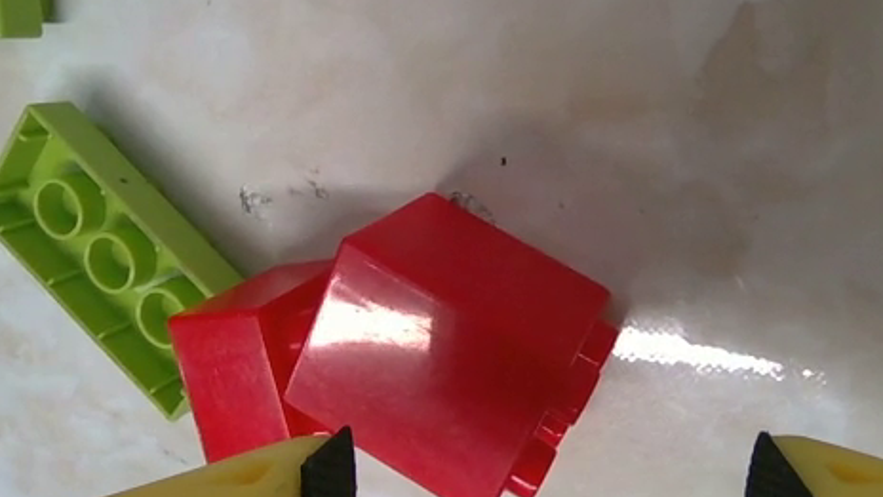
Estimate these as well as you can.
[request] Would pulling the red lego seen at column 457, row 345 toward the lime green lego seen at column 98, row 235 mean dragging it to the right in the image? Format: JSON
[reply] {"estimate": "no"}
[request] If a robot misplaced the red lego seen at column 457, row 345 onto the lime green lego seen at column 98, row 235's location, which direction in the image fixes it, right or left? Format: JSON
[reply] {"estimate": "right"}
